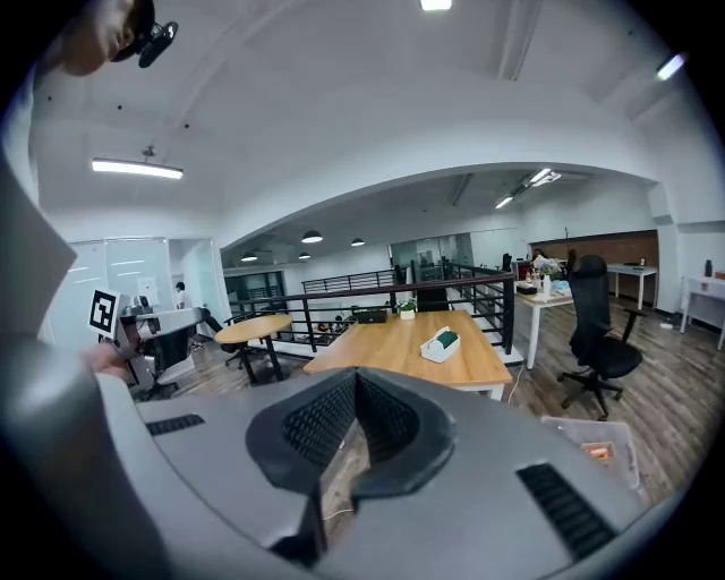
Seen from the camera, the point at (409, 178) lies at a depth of 164 centimeters.
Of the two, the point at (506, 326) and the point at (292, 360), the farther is the point at (292, 360).
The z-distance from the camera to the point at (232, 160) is 248 centimeters.
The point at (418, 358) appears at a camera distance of 82 centimeters.
